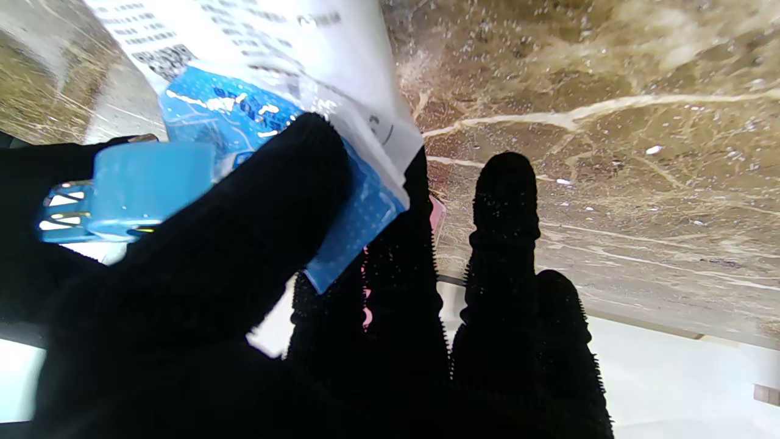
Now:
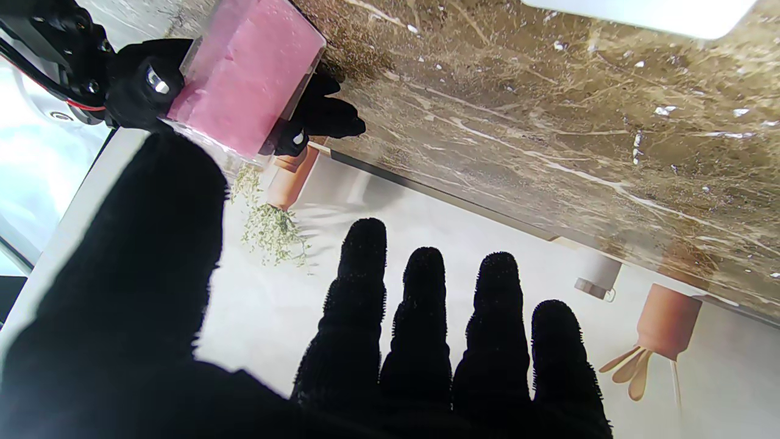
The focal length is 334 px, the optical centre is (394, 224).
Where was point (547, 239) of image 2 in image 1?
[692, 337]
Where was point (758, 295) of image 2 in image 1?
out of view
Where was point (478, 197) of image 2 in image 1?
[599, 305]
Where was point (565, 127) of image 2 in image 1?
[777, 252]
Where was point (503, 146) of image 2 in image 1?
[661, 267]
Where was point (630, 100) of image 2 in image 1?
out of view
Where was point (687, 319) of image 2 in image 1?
out of view
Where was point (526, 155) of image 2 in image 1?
[697, 274]
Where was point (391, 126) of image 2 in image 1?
hidden
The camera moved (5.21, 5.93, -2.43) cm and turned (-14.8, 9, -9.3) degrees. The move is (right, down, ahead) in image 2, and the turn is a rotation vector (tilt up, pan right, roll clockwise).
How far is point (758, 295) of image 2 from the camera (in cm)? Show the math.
Same point in image 1: out of view, so can't triangulate
Depth by eye: about 34.5 cm
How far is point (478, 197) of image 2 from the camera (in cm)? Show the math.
Same point in image 1: (599, 305)
Lens distortion: small
Corrected for the turn = (599, 305) rotated by (14.8, -9, 9.3) degrees = (520, 239)
Disparity in x = 520 - 478 = 42 px
Pixels from centre = 520 - 394 = 126 px
Depth = (focal length * move right - pixels from centre * move ahead) / disparity = (334 * 5.21 - 126 * (-2.43)) / 42 = (1740.14 - (-306.18)) / 42 = 2046.32 / 42 = 48.7 cm
